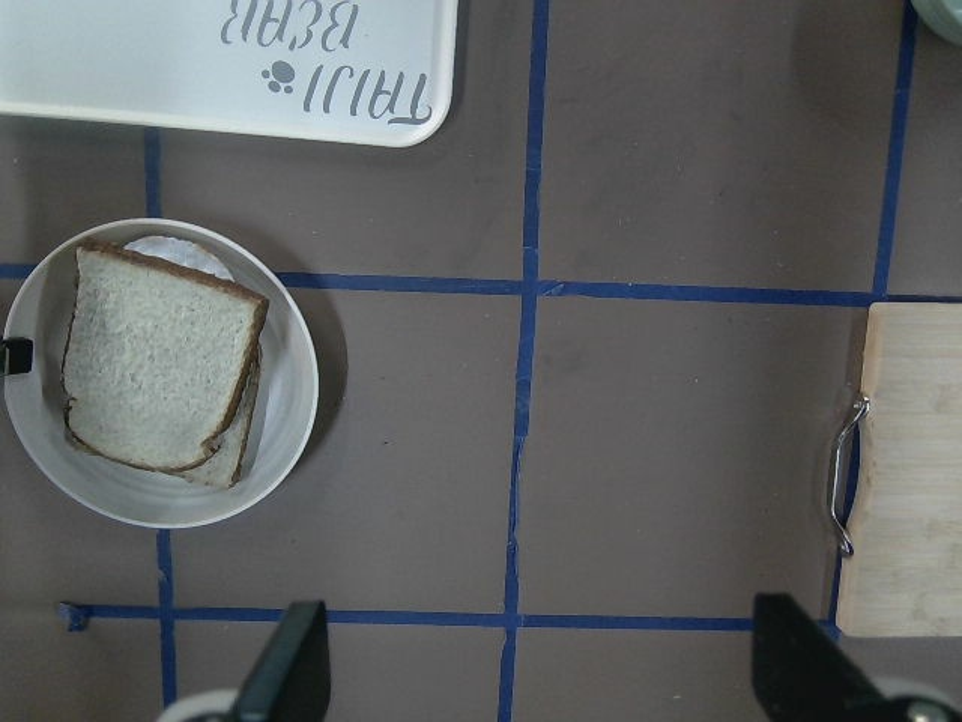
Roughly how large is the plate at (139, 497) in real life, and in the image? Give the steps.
Physical span ≈ 20.1 cm
Edges: (160, 220), (160, 527)
Span in pixels = 527 - 220 = 307 px
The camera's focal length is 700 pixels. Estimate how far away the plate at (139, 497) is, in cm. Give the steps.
Depth = focal length * physical span / span in pixels = 700 * 20.1 / 307 = 45.8 cm
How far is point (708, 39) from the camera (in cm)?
44.4
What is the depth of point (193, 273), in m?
0.415
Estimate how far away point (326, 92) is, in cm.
44.2
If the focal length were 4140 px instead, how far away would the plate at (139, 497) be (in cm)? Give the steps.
Depth = focal length * physical span / span in pixels = 4140 * 20.1 / 307 = 271.1 cm
